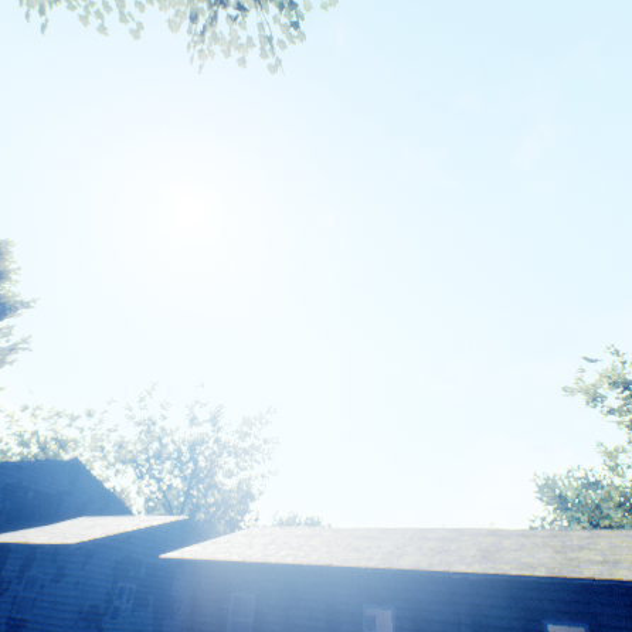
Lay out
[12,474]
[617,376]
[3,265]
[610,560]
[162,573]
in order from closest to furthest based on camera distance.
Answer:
[610,560] → [3,265] → [162,573] → [12,474] → [617,376]

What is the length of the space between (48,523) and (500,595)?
2119 centimetres

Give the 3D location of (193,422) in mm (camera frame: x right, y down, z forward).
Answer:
(-12281, 10750, 43347)

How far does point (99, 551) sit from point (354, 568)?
10.6 m

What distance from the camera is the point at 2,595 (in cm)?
1700

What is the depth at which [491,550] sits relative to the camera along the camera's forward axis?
14489 mm

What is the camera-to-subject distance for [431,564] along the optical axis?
43.0 feet

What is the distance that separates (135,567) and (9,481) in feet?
35.2

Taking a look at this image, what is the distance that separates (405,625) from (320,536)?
19.5 feet

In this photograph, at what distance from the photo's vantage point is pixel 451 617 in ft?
42.3

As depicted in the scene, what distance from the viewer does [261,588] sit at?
15.5 m

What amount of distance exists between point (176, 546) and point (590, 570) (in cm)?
1707

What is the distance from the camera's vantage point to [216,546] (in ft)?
58.0

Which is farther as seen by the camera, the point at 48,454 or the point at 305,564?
the point at 48,454

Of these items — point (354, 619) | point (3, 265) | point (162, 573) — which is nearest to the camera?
point (354, 619)

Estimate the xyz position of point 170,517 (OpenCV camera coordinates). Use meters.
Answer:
(-7.15, 9.91, 21.03)

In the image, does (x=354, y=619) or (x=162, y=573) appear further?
(x=162, y=573)

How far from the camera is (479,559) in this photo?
13.5 metres

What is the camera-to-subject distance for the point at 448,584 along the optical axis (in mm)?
13376

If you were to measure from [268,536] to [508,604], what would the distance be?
10148 millimetres

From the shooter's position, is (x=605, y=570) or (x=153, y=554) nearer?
(x=605, y=570)

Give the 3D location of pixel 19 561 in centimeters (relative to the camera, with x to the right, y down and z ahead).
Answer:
(-1256, 1042, 1761)

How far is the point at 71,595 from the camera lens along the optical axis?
615 inches
